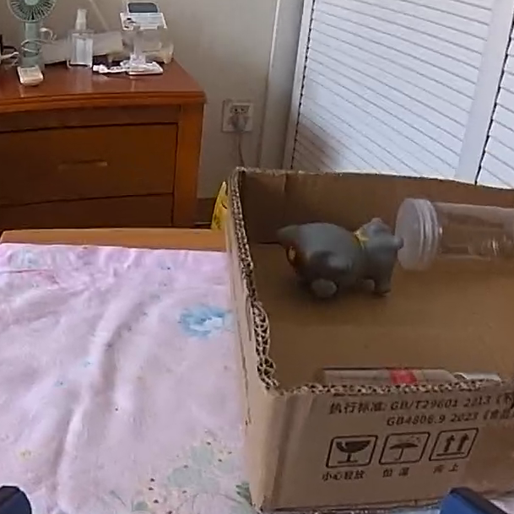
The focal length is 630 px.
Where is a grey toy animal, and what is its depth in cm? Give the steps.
Pixel: (330, 259)
Edge pixels: (338, 225), (342, 289)
Apparent size = sqrt((342 - 338)**2 + (289 - 225)**2) = 64 px
Actual size ~ 4.2 cm
Depth = focal length * actual size / apparent size = 630 * 4.2 / 64 = 41.3 cm
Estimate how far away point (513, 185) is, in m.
0.786
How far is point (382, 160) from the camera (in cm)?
116.5
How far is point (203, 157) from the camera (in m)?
1.601
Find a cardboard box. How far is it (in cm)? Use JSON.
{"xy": [326, 449], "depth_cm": 25.8}
